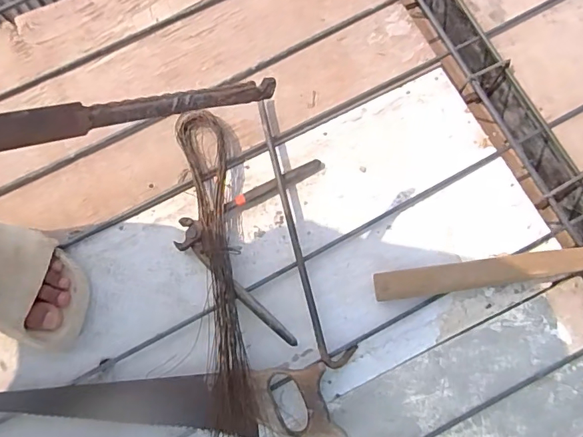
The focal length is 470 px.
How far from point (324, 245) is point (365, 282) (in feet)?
0.24

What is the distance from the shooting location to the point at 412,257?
62.7 cm

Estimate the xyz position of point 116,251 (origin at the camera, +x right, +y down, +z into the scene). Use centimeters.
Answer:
(-23.9, 4.5, 65.6)

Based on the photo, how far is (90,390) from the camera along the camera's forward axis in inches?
23.72

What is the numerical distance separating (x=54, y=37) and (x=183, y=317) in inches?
17.90

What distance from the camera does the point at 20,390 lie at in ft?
1.99

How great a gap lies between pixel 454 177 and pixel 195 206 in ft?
1.19

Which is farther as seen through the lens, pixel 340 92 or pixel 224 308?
pixel 340 92

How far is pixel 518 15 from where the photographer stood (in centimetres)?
68.4

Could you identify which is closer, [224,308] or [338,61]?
[224,308]

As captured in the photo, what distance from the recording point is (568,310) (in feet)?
1.96

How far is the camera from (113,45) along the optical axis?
2.316 feet

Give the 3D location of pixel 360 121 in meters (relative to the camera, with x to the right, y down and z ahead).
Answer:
(0.100, -0.140, 0.672)

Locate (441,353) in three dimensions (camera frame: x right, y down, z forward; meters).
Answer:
(0.196, 0.177, 0.605)

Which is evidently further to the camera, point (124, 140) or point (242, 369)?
point (124, 140)

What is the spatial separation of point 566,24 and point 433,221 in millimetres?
368

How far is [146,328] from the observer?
0.63m

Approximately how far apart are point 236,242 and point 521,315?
391 millimetres

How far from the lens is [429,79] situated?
2.213ft

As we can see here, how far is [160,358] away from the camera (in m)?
0.61

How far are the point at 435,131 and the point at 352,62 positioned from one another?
0.16 m
